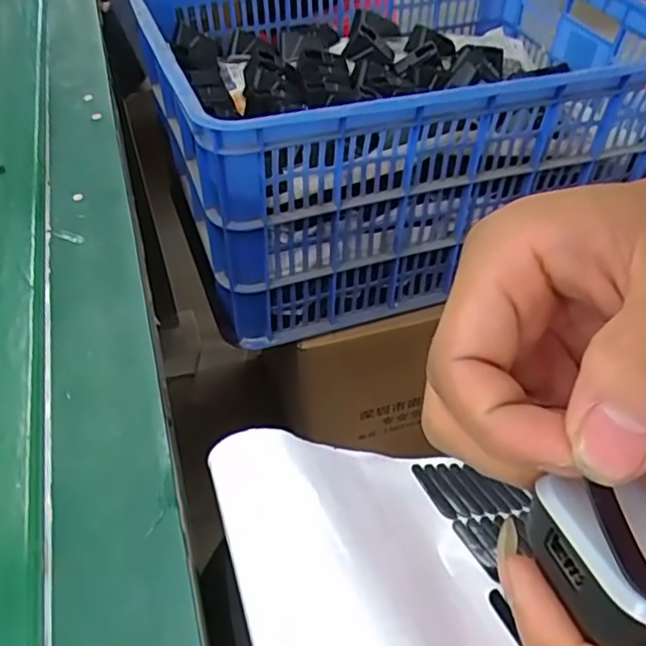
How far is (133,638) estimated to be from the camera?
0.23 meters

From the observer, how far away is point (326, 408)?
33.81 inches

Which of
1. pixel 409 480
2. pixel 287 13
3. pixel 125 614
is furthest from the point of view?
pixel 287 13

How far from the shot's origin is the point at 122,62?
0.86m

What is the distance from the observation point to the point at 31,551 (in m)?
0.26

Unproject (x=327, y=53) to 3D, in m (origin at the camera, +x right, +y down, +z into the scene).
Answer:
(0.006, -0.356, 0.817)

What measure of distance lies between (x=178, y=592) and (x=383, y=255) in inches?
20.80

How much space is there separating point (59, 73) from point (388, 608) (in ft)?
1.73

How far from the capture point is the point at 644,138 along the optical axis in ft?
2.41

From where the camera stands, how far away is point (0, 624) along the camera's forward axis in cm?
24.1

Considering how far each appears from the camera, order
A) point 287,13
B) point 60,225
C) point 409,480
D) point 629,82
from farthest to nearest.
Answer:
point 287,13
point 629,82
point 60,225
point 409,480

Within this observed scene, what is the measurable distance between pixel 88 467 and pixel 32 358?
0.08 metres

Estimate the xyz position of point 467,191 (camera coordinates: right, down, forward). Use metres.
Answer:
(0.163, -0.148, 0.702)

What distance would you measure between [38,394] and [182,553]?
11.9 centimetres

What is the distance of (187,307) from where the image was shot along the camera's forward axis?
4.137 feet

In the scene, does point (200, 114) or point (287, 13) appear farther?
point (287, 13)

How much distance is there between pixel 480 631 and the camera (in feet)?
0.88

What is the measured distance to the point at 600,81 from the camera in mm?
643

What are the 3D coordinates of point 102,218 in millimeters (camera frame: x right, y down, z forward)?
(-142, -68, 401)

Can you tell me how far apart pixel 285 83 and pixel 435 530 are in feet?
1.96

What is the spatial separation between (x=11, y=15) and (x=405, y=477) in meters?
0.68

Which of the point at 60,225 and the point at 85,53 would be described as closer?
the point at 60,225
